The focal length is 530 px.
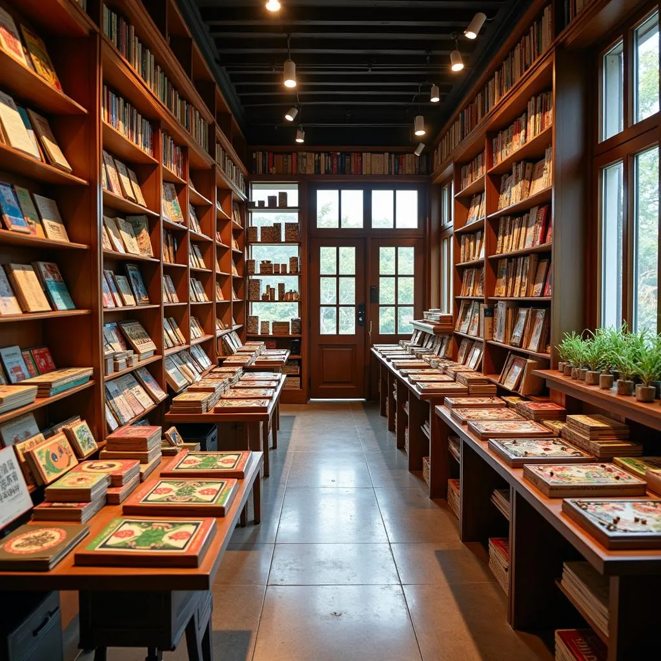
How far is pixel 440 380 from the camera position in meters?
4.38

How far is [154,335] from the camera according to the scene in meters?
3.74

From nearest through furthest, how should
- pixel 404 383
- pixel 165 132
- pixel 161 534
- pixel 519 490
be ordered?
1. pixel 161 534
2. pixel 519 490
3. pixel 165 132
4. pixel 404 383

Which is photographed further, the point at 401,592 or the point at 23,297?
the point at 401,592

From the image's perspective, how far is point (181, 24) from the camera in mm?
4012

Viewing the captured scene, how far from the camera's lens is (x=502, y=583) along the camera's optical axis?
9.16ft

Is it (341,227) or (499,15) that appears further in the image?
(341,227)

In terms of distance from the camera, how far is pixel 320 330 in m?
7.95

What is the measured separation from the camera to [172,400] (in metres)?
3.90

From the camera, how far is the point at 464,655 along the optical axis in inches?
89.4

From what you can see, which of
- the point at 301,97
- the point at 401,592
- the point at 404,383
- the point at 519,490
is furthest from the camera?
the point at 301,97

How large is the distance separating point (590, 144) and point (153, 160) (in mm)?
2826

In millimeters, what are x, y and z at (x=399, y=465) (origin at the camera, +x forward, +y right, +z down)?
(4934, 639, 1251)

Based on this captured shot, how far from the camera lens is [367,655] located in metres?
2.26

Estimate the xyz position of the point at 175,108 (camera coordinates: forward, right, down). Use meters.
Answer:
(4.03, -1.18, -1.69)

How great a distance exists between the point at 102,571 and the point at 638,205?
9.77 ft

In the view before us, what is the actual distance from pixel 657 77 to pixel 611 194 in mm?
656

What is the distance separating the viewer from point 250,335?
762 cm

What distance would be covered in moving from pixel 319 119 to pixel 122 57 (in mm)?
5043

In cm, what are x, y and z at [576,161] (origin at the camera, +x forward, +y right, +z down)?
(330, 153, -105)

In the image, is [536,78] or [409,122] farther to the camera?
[409,122]

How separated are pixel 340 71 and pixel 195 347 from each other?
3343 millimetres

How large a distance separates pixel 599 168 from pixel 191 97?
10.4ft
